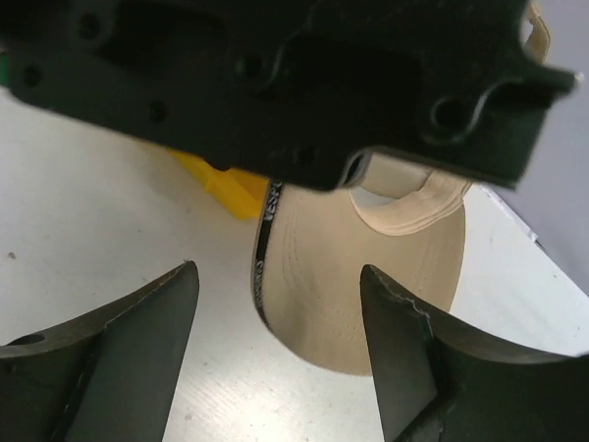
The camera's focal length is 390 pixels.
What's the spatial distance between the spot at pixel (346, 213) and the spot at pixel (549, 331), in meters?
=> 0.515 meters.
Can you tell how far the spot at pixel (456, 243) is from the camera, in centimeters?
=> 24.9 centimeters.
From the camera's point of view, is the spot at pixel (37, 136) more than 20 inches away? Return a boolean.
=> False
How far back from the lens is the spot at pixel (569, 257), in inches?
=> 24.6 inches.
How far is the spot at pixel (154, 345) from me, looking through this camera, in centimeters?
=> 10.3 centimeters.
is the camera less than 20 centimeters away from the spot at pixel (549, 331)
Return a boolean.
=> False
